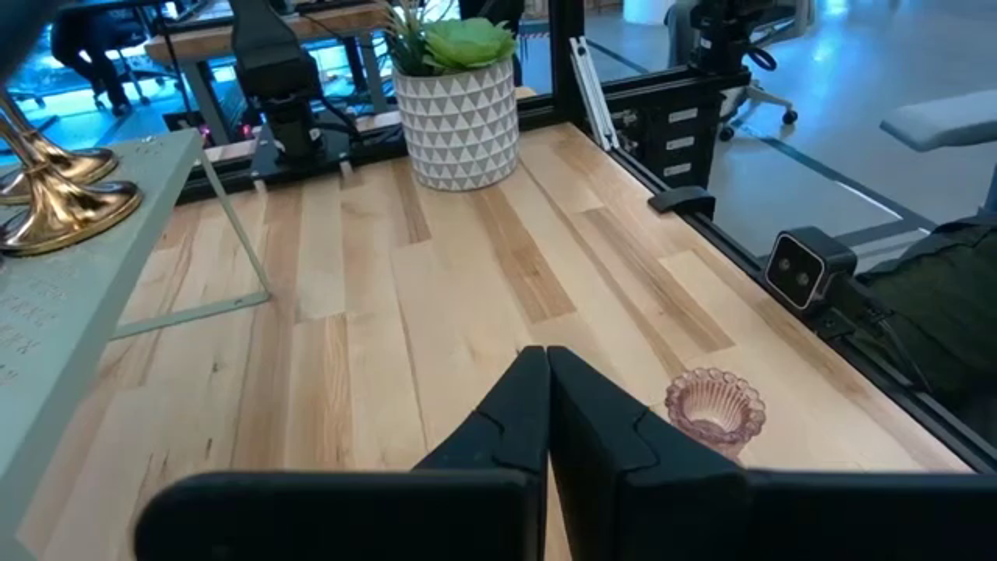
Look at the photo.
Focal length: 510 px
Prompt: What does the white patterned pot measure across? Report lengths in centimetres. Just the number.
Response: 12.4

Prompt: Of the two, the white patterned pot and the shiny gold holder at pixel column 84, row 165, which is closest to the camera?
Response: shiny gold holder

